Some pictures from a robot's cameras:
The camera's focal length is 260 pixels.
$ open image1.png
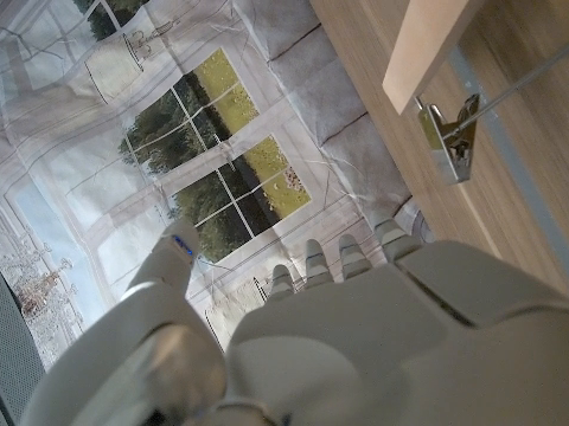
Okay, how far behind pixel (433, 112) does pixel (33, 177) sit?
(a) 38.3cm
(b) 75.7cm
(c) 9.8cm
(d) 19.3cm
(a)
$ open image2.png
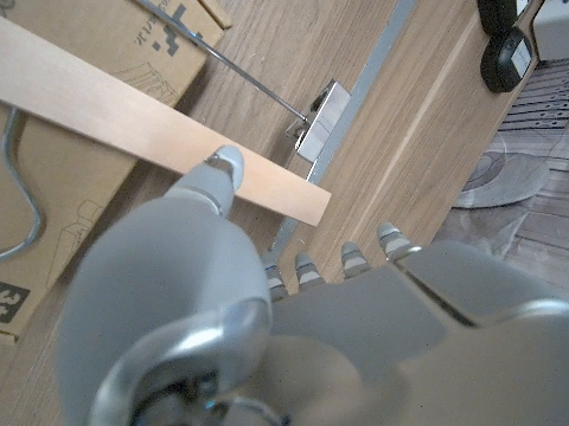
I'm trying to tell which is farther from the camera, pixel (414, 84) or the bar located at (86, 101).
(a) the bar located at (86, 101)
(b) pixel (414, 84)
(b)
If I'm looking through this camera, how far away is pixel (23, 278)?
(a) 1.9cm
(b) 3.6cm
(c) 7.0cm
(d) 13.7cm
(d)
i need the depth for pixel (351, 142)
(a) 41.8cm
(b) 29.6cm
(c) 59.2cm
(b)
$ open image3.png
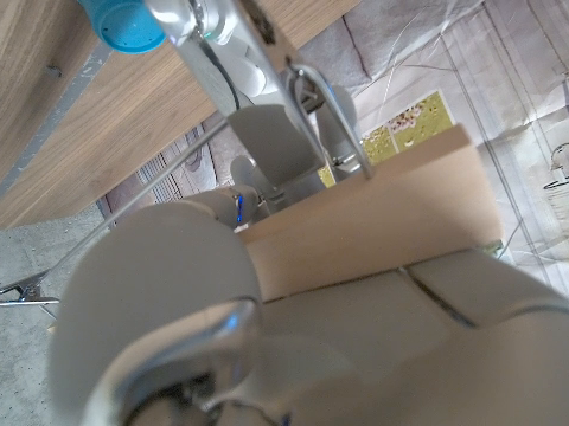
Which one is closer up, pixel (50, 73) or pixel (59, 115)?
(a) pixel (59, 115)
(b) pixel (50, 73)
(b)
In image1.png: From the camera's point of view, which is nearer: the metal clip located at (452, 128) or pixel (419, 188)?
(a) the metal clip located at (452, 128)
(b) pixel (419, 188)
(a)
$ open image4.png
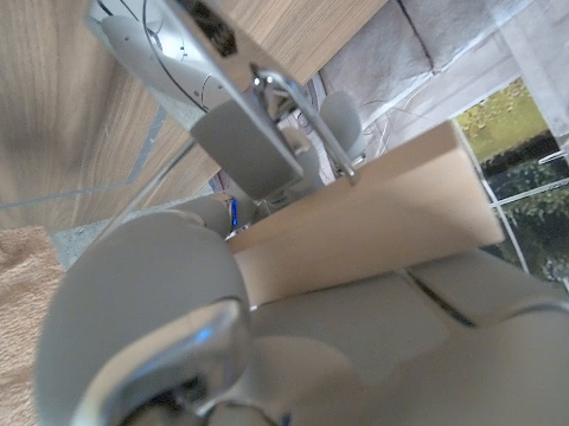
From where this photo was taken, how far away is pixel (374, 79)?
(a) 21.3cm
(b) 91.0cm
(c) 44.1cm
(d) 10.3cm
(c)
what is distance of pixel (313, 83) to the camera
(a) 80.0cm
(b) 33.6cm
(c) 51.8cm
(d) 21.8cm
(c)
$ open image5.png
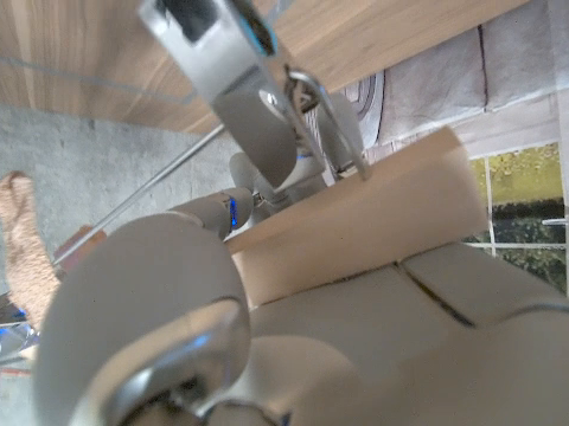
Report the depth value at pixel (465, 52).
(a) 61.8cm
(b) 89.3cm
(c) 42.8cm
(c)
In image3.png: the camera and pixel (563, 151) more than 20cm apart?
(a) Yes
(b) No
(a)
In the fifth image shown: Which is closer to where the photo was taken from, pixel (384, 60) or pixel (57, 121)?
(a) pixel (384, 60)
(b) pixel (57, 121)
(a)
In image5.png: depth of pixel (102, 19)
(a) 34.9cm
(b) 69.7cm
(a)
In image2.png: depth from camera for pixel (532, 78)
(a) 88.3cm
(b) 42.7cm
(b)
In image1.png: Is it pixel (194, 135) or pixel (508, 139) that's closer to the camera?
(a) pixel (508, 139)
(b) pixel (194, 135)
(a)
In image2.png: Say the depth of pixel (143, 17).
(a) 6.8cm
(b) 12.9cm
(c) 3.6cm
(b)
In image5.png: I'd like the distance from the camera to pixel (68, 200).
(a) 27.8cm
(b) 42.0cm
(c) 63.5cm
(c)
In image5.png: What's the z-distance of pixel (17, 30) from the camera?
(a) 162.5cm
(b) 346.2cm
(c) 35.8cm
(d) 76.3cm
(c)
